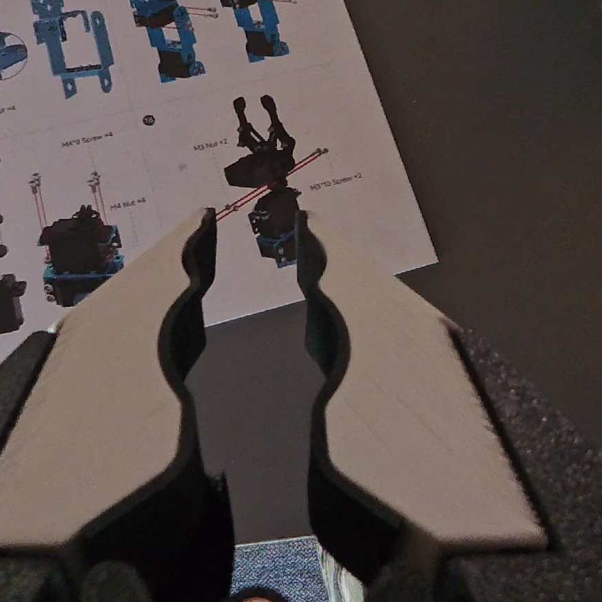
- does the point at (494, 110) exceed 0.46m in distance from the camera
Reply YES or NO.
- NO.
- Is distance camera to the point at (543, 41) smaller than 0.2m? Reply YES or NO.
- NO.
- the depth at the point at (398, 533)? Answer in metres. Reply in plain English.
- About 0.068m.
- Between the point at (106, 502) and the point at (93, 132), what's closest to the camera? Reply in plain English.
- I'd say the point at (106, 502).
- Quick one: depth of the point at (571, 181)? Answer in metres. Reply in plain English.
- It's 0.245m away.
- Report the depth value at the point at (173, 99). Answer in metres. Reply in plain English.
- Depth: 0.237m.
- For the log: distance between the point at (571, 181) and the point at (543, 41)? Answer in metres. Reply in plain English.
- approx 0.068m
